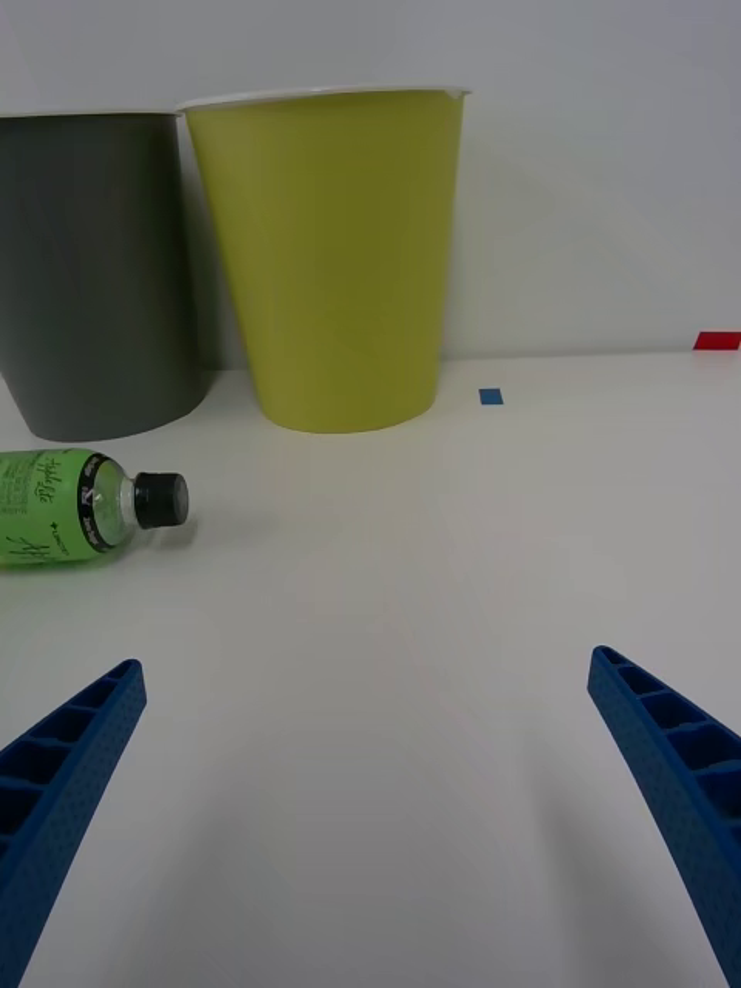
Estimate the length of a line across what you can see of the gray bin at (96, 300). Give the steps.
True span ≈ 22.8 cm
Edge pixels: (86, 114), (105, 438)
Span in pixels = √((105 - 86)² + (438 - 114)²) = 325 px
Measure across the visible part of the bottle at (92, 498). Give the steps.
True span ≈ 5.9 cm
Edge pixels: (90, 450), (95, 558)
Span in pixels = √((95 - 90)² + (558 - 450)²) = 108 px
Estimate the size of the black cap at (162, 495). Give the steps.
True span ≈ 2.8 cm
Edge pixels: (162, 474), (162, 525)
Span in pixels = 525 - 474 = 51 px
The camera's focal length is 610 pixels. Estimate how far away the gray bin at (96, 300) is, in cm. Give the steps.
Depth = focal length × true span / span in pixels = 610 × 22.8 / 325 = 42.8 cm
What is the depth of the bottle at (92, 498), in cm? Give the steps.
Depth = focal length × true span / span in pixels = 610 × 5.9 / 108 = 33.3 cm
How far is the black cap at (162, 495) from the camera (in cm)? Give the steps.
Depth = focal length × true span / span in pixels = 610 × 2.8 / 51 = 33.5 cm
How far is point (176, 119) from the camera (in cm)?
47.8
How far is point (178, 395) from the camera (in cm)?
51.9
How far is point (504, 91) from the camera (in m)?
0.494
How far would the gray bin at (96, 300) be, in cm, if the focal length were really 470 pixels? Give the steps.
Depth = focal length × true span / span in pixels = 470 × 22.8 / 325 = 33.0 cm
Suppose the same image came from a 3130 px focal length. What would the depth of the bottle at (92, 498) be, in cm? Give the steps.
Depth = focal length × true span / span in pixels = 3130 × 5.9 / 108 = 171.0 cm
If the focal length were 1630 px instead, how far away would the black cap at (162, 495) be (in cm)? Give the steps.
Depth = focal length × true span / span in pixels = 1630 × 2.8 / 51 = 89.5 cm
